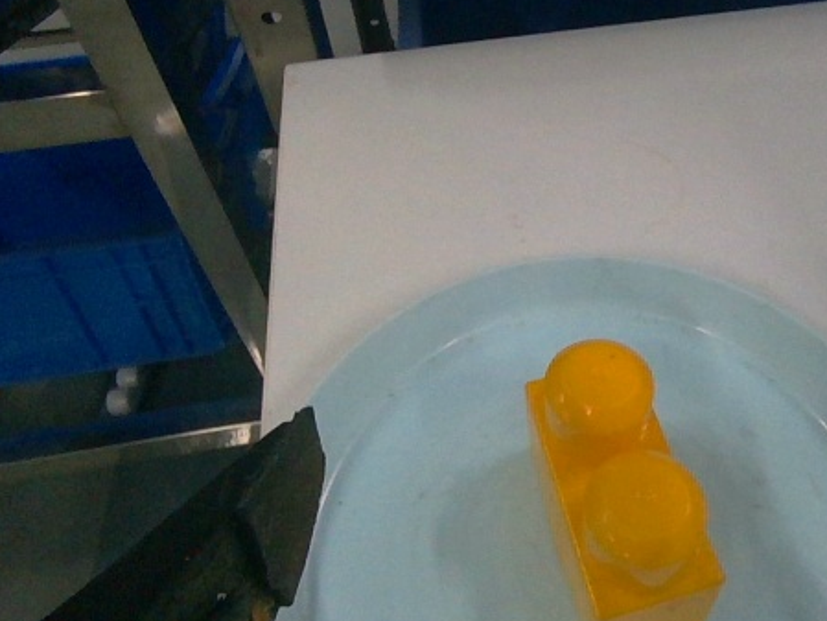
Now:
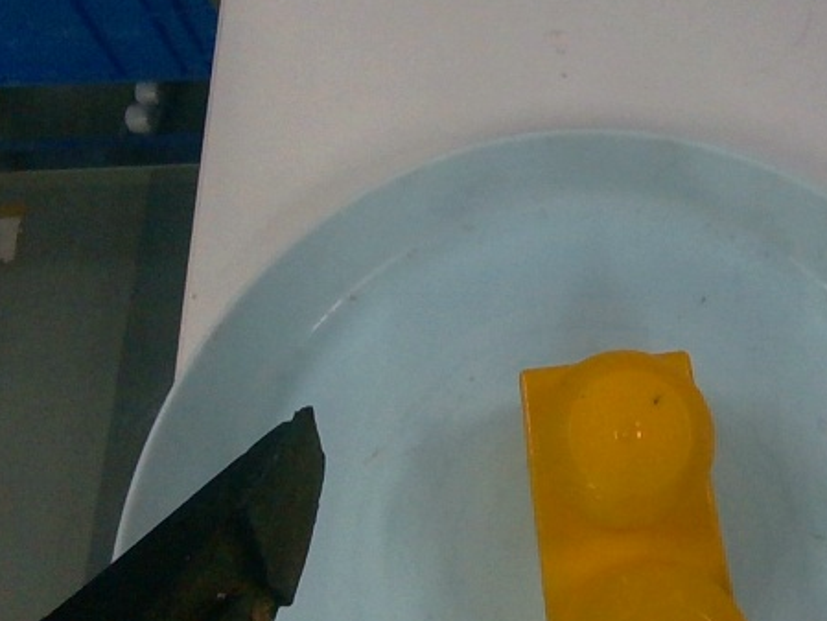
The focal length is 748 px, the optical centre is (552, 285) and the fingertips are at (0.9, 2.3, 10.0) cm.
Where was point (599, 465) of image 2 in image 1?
[583, 395]
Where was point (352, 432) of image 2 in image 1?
[401, 485]
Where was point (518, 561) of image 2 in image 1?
[539, 554]
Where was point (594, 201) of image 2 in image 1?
[555, 309]
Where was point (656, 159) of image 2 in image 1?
[594, 273]
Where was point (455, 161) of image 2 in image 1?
[459, 288]
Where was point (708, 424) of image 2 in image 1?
[651, 373]
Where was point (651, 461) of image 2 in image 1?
[615, 389]
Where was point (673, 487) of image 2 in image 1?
[633, 402]
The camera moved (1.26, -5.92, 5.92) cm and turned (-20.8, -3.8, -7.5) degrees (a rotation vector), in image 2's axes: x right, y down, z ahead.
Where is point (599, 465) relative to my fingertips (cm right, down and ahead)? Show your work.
Match in image 1: (583, 395)
Lens distortion: small
With the camera's turn undone = (583, 395) rotated by (20.8, 3.8, 7.5) degrees = (637, 127)
Parallax in y = 127 - 465 = -338 px
Pixels from centre = 127 - 285 = -158 px
Depth = (focal length × move down - pixels from centre × move ahead) / parallax = (748 × (-5.92) - (-158) × 5.92) / (-338) = (-4428.16 - (-935.36)) / (-338) = -3492.8 / (-338) = 10.3 cm
Right of the camera = (x - centre x) × depth / focal length = (599 - 552) × 10.3 / 748 = 0.6 cm
Down from the camera = (y - centre y) × depth / focal length = (465 - 285) × 10.3 / 748 = 2.5 cm
Offset = (right, down, depth) - fingertips = (0.6, 2.5, 10.3) - (0.9, 2.3, 10.0) = (-0.3, 0.2, 0.3) cm
Between the fingers? yes
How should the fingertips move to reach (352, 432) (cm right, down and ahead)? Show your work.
Match in image 1: (401, 485)
Lens distortion: small
With the camera's turn undone = (401, 485) rotated by (20.8, 3.8, 7.5) degrees = (449, 191)
Parallax in y = 191 - 432 = -241 px
Pixels from centre = 191 - 285 = -94 px
Depth = (focal length × move down - pixels from centre × move ahead) / parallax = (748 × (-5.92) - (-94) × 5.92) / (-241) = (-4428.16 - (-556.48)) / (-241) = -3871.68 / (-241) = 16.1 cm
Right of the camera = (x - centre x) × depth / focal length = (352 - 552) × 16.1 / 748 = -4.3 cm
Down from the camera = (y - centre y) × depth / focal length = (432 - 285) × 16.1 / 748 = 3.2 cm
Offset = (right, down, depth) - fingertips = (-4.3, 3.2, 16.1) - (0.9, 2.3, 10.0) = (-5.2, 0.9, 6.1) cm
Between the fingers? no
